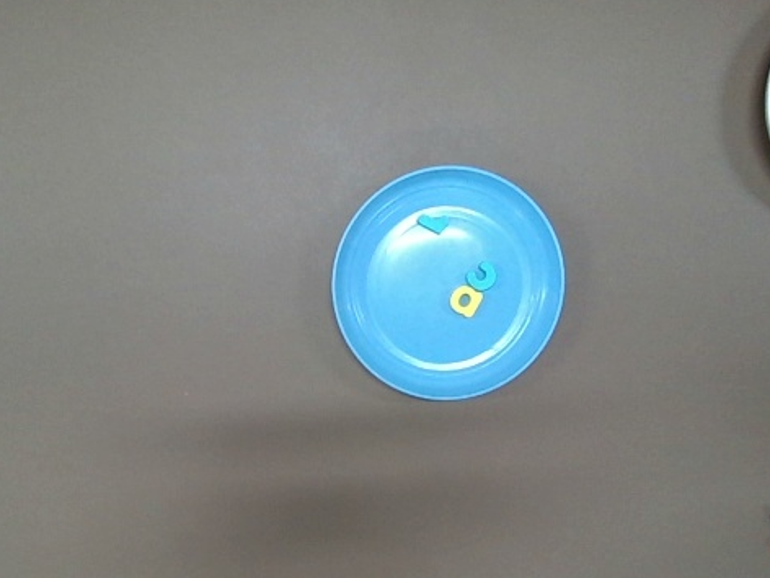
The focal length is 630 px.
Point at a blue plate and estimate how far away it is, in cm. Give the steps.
Location: (451, 229)
Opposite edges: (331, 283), (563, 283)
Apparent span = 563 - 331 = 232 px
Actual span ~ 19.7 cm
Distance from the camera = focal length * actual span / apparent span = 630 * 19.7 / 232 = 53.5 cm
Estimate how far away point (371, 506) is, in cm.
59.1
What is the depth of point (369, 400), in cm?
57.5
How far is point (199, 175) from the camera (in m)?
0.545
